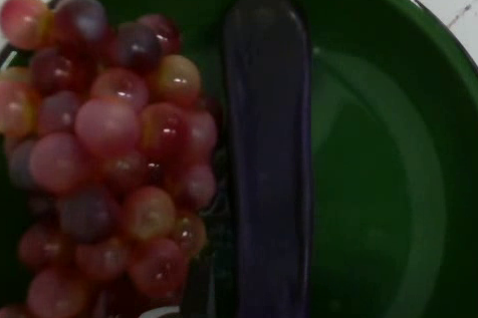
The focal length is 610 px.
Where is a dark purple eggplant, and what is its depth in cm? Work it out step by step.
Location: (268, 177)
Opposite edges: (234, 179), (311, 178)
Apparent size = sqrt((311 - 234)^2 + (179 - 178)^2) = 77 px
Actual size: about 3.0 cm
Distance = focal length * actual size / apparent size = 610 * 3.0 / 77 = 23.8 cm
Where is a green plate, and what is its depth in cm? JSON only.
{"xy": [408, 212], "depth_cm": 25.4}
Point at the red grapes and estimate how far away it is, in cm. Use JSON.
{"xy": [111, 181], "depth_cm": 21.0}
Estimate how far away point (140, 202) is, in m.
0.212
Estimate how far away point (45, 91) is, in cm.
22.5
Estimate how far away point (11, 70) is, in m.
0.233
